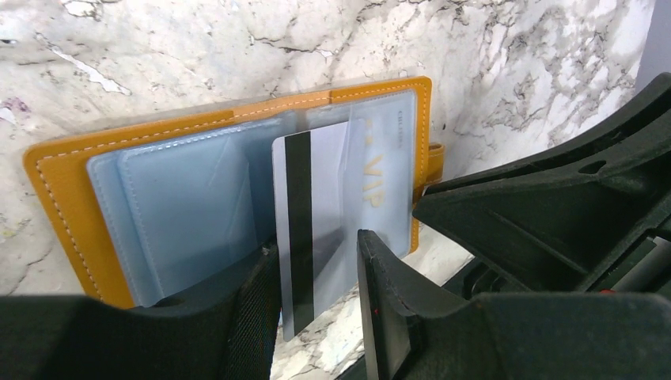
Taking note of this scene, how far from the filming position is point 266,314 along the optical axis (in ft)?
0.339

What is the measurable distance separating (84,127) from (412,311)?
0.103 metres

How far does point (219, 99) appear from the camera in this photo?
120mm

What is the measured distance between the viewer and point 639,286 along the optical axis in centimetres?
13.5

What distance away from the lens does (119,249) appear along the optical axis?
0.102 m

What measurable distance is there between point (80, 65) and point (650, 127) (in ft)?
0.632

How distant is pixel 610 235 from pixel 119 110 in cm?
18.5

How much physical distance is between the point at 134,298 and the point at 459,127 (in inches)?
7.55

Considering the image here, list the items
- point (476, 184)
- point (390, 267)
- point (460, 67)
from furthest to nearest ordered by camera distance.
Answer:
point (460, 67) → point (476, 184) → point (390, 267)

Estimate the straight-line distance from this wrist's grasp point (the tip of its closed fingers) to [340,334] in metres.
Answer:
0.086

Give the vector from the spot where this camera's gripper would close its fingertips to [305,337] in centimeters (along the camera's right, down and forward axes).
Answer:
(-1.1, 5.9, 3.7)

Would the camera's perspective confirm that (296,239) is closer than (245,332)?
No

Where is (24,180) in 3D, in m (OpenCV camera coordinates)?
(-0.087, -0.004, 0.094)

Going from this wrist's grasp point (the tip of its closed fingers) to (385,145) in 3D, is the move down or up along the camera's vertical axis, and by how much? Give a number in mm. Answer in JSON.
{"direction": "up", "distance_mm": 42}

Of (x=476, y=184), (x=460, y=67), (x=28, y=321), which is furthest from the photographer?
(x=460, y=67)

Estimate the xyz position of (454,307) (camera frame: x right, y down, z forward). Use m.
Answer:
(0.024, 0.023, 0.069)

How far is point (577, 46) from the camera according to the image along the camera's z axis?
28.7 centimetres

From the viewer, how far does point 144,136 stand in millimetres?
102

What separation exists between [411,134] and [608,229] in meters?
0.093

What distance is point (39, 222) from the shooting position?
0.325 ft

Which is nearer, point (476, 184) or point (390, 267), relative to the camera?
point (390, 267)

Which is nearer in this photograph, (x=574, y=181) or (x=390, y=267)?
(x=390, y=267)

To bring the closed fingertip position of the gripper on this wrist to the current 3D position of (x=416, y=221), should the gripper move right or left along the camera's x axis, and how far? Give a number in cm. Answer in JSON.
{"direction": "right", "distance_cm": 5.2}

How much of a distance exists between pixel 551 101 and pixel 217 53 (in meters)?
0.281

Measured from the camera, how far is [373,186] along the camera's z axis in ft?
0.541

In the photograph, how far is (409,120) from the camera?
16.9cm

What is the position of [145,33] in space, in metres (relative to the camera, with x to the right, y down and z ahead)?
(-0.058, -0.048, 0.101)
